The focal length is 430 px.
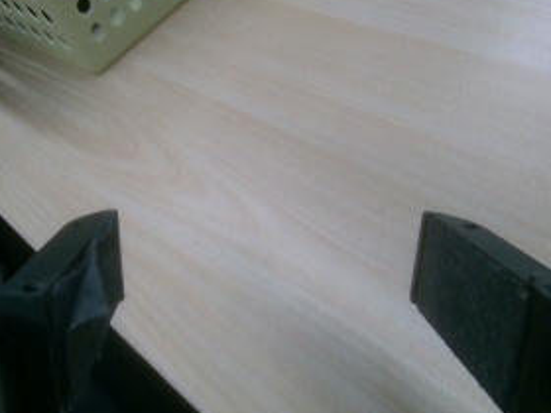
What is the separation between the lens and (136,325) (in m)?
0.15

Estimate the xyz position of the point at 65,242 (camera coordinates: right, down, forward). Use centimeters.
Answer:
(-4.0, 0.7, 7.7)

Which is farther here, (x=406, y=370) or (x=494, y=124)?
(x=494, y=124)

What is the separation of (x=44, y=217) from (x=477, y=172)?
7.18 inches

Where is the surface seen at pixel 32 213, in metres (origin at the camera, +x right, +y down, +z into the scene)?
(-0.114, 0.003, 0.188)

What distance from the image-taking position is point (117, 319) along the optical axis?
0.15m

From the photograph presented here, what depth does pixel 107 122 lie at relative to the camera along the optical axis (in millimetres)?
216

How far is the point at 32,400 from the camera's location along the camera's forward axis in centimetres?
6.3

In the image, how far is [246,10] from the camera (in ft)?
0.83

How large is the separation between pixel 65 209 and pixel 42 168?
0.04m

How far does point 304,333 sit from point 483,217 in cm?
7.5

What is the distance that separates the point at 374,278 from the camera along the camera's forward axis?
15.0 centimetres

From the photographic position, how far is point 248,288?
0.15 metres

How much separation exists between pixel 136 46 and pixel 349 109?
0.14 m

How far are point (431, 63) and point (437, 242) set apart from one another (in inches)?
5.32

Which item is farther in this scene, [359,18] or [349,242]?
[359,18]

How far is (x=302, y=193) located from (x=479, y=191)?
6.4 cm

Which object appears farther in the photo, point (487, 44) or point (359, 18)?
point (359, 18)

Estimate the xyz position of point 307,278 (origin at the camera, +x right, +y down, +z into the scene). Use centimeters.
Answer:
(1.1, 2.5, 15.3)

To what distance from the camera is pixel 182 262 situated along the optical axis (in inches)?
6.42

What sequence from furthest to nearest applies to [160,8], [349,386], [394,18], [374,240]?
[160,8], [394,18], [374,240], [349,386]

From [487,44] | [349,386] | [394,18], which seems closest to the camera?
[349,386]

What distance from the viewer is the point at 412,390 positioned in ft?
0.42
